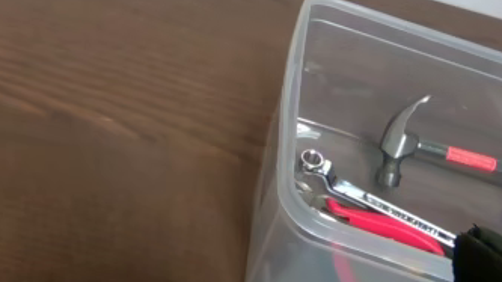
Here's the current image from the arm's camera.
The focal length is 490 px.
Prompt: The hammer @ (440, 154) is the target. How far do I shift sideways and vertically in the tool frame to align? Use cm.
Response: 16.0cm to the right, 12.8cm down.

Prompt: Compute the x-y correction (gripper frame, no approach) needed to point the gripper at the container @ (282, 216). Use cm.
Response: 2.6cm to the right, 5.7cm down.

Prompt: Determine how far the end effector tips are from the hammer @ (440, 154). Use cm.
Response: 30.0cm.

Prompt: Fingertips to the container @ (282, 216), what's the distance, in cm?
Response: 9.7cm.

